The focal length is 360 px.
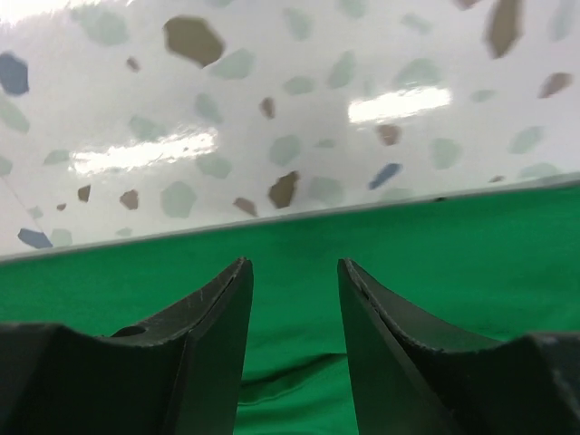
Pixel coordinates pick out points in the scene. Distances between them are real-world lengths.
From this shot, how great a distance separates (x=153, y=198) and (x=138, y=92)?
0.048 m

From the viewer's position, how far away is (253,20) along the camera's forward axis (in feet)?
0.410

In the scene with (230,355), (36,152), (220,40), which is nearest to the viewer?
(230,355)

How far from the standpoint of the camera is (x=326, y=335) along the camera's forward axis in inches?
8.47

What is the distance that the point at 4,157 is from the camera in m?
0.152

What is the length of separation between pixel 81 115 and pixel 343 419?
0.264 meters

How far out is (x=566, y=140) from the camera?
15.4 centimetres

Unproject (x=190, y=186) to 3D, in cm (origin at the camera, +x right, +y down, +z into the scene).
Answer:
(-4.9, -1.7, 16.2)

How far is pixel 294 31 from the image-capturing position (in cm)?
12.7

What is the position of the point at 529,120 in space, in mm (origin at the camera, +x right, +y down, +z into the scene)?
(98, -43, 148)

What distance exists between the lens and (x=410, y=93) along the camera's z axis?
0.462 feet

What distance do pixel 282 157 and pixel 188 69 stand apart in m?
0.050

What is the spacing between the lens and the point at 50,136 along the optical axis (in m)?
0.147

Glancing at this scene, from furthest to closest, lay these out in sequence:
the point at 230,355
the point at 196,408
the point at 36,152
1. the point at 36,152
2. the point at 230,355
3. the point at 196,408

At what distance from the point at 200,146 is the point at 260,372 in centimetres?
15.9

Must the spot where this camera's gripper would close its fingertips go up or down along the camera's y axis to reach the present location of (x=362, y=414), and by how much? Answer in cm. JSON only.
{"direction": "down", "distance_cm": 3.6}

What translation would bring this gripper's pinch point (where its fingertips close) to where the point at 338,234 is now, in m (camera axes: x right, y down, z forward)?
(0.022, -0.012, 0.027)

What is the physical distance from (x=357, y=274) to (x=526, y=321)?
5.90 inches

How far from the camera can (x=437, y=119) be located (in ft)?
0.482

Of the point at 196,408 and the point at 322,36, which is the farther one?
the point at 322,36

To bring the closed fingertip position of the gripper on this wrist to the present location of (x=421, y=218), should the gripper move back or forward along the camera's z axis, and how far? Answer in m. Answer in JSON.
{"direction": "forward", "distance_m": 0.024}

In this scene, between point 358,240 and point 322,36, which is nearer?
point 322,36

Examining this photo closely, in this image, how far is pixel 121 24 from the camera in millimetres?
125

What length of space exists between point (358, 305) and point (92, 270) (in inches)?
5.81

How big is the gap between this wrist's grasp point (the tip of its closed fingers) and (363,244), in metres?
0.047

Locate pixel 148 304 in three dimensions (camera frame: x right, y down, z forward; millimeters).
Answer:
(-83, 45, 197)

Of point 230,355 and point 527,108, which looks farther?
point 527,108
